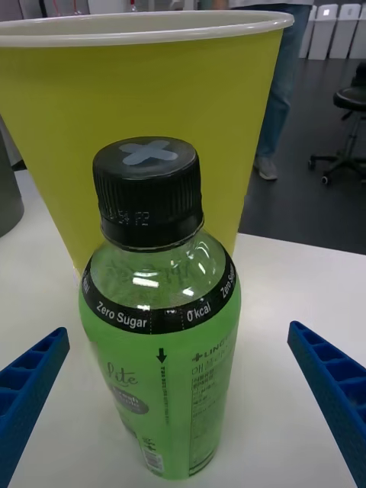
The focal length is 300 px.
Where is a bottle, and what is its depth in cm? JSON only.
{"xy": [160, 310], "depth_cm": 9.0}
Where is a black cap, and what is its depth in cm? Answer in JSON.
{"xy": [139, 192], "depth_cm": 7.5}
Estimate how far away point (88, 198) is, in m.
0.19
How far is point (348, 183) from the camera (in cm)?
182.8
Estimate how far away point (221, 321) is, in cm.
9.8
